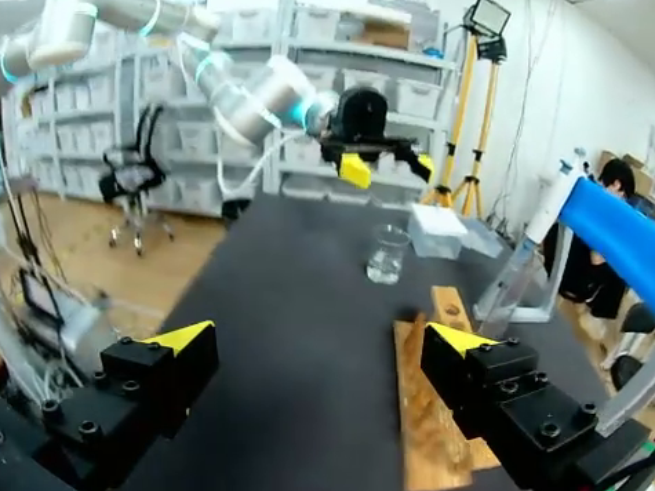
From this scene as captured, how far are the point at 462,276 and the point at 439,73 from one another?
203.5 centimetres

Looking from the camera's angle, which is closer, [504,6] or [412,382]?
[412,382]

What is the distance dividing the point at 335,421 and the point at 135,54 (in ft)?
8.53

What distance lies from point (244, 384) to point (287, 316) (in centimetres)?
12.9

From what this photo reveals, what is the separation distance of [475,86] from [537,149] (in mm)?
890

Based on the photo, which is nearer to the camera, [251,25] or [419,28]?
[251,25]

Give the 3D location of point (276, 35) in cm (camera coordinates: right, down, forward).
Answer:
(-31.8, -131.7, 146.6)

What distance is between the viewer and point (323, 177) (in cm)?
213.4

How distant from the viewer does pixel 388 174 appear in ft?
6.29

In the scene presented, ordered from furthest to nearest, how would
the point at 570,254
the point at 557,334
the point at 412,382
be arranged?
the point at 570,254
the point at 557,334
the point at 412,382

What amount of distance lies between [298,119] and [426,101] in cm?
149.8

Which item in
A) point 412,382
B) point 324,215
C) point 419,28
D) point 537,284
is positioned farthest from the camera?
point 419,28

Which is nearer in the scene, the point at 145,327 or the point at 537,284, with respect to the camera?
the point at 537,284

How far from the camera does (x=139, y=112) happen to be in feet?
5.77

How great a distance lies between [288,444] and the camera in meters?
0.24

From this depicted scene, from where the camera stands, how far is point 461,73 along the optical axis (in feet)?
4.78

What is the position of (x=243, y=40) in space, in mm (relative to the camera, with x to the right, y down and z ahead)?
(-558, -1350, 1526)

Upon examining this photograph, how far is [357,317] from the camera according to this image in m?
0.42

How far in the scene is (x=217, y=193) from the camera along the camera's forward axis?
206.2 centimetres

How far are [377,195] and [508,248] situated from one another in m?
1.61

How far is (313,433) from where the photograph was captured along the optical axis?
25.8 centimetres

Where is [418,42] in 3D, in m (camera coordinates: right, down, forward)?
(0.736, -1.590, 1.811)

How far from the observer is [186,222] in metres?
2.16
